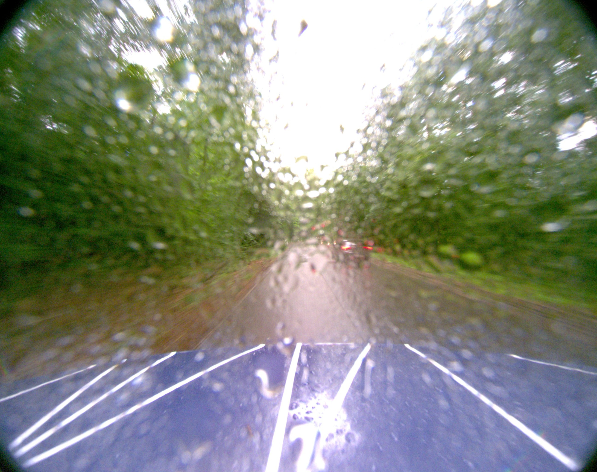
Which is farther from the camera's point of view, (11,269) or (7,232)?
(7,232)

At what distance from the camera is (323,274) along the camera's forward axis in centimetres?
957

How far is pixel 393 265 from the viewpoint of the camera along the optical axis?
12.0 m

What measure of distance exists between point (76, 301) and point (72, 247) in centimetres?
188

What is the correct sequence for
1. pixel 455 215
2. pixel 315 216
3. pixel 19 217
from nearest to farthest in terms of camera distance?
pixel 19 217
pixel 455 215
pixel 315 216

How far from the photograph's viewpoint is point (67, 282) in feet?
13.7

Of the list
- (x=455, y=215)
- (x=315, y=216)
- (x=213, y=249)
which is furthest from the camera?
(x=315, y=216)

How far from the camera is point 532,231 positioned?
7840mm

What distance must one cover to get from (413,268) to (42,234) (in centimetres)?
1350

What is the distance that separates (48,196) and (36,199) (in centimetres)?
21

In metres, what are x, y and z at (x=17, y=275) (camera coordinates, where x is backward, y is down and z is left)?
(-3.24, 0.57, 4.37)

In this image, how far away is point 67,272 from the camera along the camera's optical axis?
4.43 metres

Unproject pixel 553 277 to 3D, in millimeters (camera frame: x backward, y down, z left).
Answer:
(-7070, 1327, -8563)

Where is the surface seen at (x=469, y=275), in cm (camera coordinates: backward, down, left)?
(-875, 155, -711)

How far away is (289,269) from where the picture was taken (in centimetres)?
1127

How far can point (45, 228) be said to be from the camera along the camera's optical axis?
5.08 meters

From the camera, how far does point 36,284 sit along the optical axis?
3.94 m

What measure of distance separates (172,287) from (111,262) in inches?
69.0

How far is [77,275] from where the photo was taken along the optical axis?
457 centimetres

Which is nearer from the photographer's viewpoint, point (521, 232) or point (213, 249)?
point (521, 232)

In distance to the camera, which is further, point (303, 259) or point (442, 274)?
point (303, 259)

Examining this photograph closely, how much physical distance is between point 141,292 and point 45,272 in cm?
190

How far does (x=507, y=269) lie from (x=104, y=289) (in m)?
14.8
